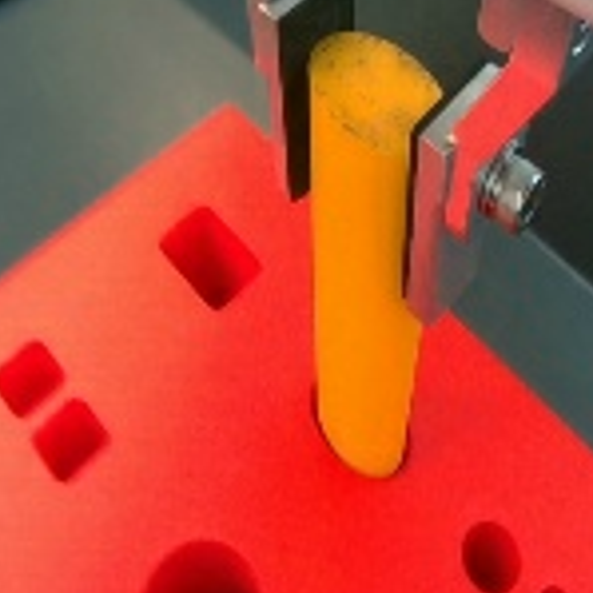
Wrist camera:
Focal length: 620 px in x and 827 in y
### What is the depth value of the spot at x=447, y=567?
approx. 18.1 centimeters

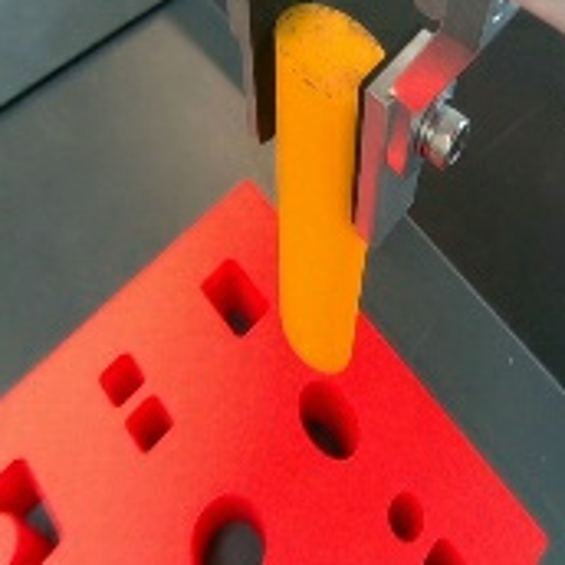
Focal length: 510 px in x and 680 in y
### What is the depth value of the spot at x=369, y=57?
approx. 12.7 centimeters

